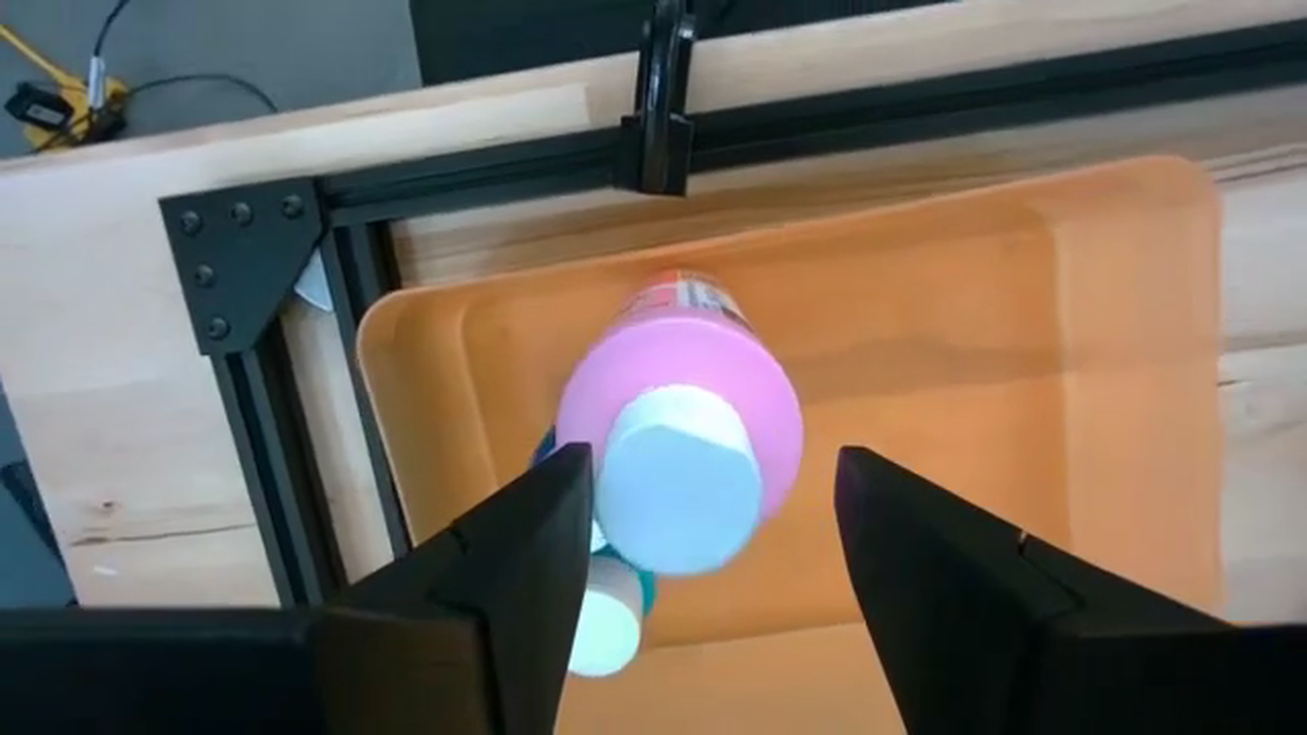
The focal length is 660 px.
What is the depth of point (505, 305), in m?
0.265
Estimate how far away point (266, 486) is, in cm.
26.9
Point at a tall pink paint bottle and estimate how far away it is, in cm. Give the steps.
Location: (679, 395)
Opposite edges: (606, 332), (752, 534)
Size in the image = √((752 − 606)² + (534 − 332)²) = 249 px
Real size ≈ 4.6 cm
Depth = focal length × real size / size in the image = 660 × 4.6 / 249 = 12.2 cm
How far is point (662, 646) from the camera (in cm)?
29.4
